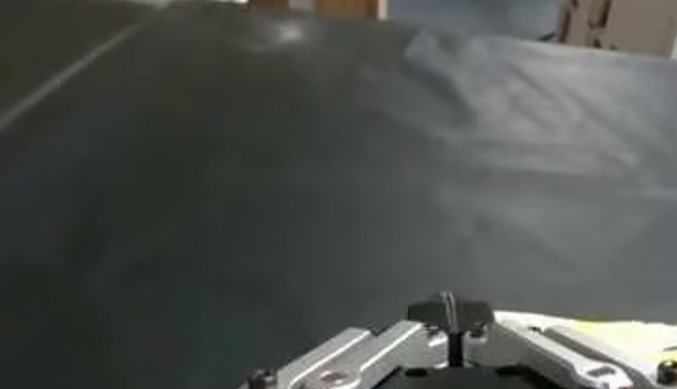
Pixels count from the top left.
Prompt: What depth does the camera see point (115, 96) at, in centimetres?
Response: Around 39 centimetres

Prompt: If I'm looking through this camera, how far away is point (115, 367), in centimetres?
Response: Around 23 centimetres

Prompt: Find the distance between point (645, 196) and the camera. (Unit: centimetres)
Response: Around 32 centimetres

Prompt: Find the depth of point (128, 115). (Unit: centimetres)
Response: Around 37 centimetres

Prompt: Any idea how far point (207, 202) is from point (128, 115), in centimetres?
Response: Around 10 centimetres

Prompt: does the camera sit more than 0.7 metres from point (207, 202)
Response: Nope

